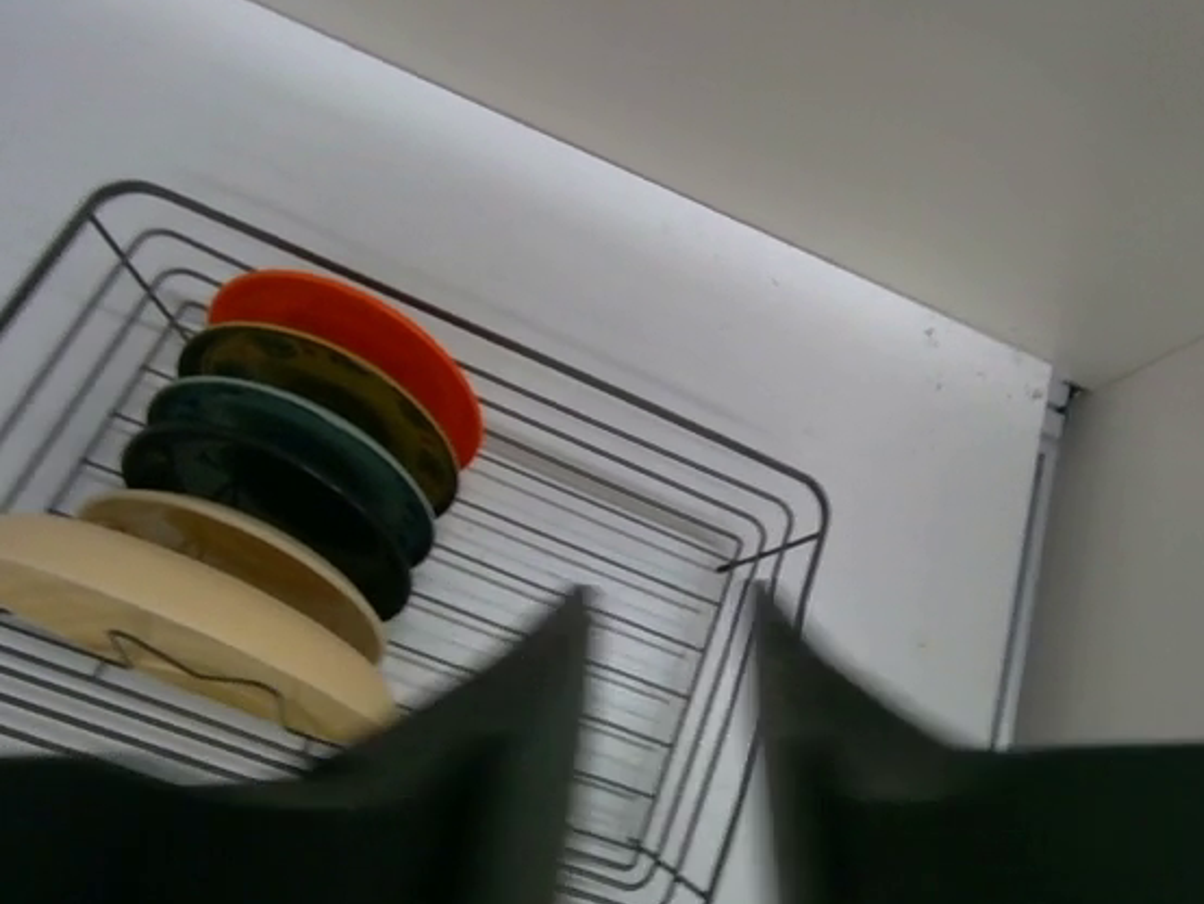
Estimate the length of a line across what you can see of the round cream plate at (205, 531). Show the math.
True span ≈ 12.3 cm
Edges: (113, 491), (382, 624)
Span in the image = √((382 - 113)² + (624 - 491)²) = 300 px
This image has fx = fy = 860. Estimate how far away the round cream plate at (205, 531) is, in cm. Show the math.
Depth = focal length · true span / span in the image = 860 · 12.3 / 300 = 35.3 cm
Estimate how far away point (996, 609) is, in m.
0.627
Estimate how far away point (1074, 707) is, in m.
0.608
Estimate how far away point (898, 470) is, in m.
0.631
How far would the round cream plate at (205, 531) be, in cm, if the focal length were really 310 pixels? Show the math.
Depth = focal length · true span / span in the image = 310 · 12.3 / 300 = 12.7 cm
